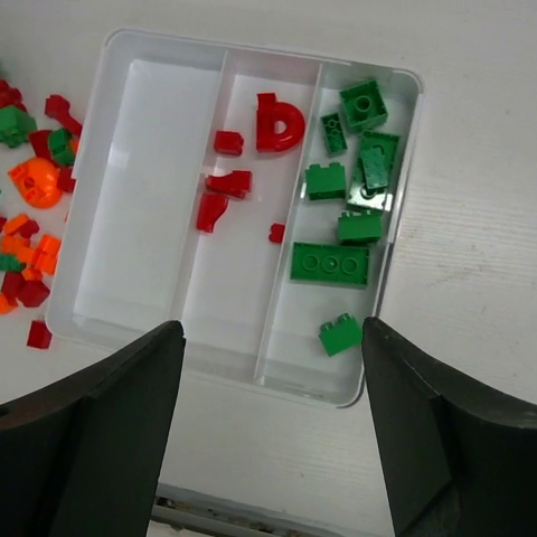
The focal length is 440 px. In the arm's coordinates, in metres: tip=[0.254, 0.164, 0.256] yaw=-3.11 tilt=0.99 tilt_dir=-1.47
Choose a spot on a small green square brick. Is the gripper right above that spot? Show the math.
Small green square brick: at (326, 184)
Going straight down, the gripper lands at: (310, 325)
Gap right in the picture ~ 0.016 m
Gap up in the picture ~ 0.110 m
Picture right, in the arm's axes = (cos(yaw), sin(yaw)) = (cos(-3.11), sin(-3.11)) = (-1.000, -0.032)
Picture up, in the arm's axes = (-sin(yaw), cos(yaw)) = (0.032, -1.000)
Move = gap right * picture right + gap up * picture up = 0.016 * (-1.000, -0.032) + 0.110 * (0.032, -1.000) = (-0.012, -0.111) m
Goal = tip + move = (0.254, 0.164) + (-0.012, -0.111) = (0.242, 0.053) m
Length of the move = sqrt((-0.012)**2 + (-0.111)**2) = 0.112 m
Lined up (within 0.02 m)? 0.112 >= 0.02, so no
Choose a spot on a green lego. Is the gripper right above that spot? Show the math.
Green lego: at (326, 263)
Going straight down, the gripper lands at: (310, 325)
Gap right in the picture ~ 0.015 m
Gap up in the picture ~ 0.051 m
Picture right, in the arm's axes = (cos(yaw), sin(yaw)) = (cos(-3.11), sin(-3.11)) = (-1.000, -0.032)
Picture up, in the arm's axes = (-sin(yaw), cos(yaw)) = (0.032, -1.000)
Move = gap right * picture right + gap up * picture up = 0.015 * (-1.000, -0.032) + 0.051 * (0.032, -1.000) = (-0.013, -0.051) m
Goal = tip + move = (0.254, 0.164) + (-0.013, -0.051) = (0.241, 0.113) m
Length of the move = sqrt((-0.013)**2 + (-0.051)**2) = 0.053 m
Lined up (within 0.02 m)? 0.053 >= 0.02, so no
